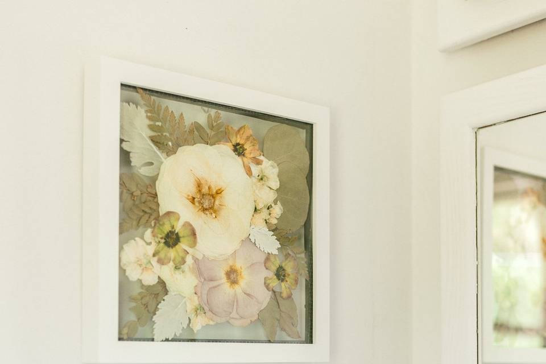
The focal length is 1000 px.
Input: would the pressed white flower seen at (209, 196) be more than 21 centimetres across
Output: No
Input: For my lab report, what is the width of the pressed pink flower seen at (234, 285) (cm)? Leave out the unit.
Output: 8.3
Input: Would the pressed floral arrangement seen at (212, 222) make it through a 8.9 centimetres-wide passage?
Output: No
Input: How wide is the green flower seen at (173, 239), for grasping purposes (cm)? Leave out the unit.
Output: 5.0
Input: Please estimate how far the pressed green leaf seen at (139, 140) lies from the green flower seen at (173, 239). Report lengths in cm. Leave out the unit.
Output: 9.6
